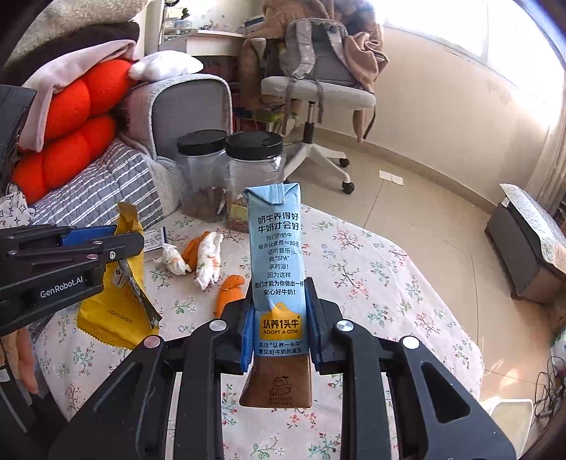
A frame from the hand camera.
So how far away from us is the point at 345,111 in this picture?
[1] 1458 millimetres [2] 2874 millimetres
[1] 1458 millimetres
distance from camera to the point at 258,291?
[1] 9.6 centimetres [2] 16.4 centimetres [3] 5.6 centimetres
[1] 9.6 centimetres
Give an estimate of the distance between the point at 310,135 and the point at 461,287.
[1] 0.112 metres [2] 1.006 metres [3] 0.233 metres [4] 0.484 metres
[2] 1.006 metres
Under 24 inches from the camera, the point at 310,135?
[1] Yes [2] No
[2] No
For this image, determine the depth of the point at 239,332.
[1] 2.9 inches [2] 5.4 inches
[1] 2.9 inches
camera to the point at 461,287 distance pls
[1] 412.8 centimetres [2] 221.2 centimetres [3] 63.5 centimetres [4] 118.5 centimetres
[3] 63.5 centimetres
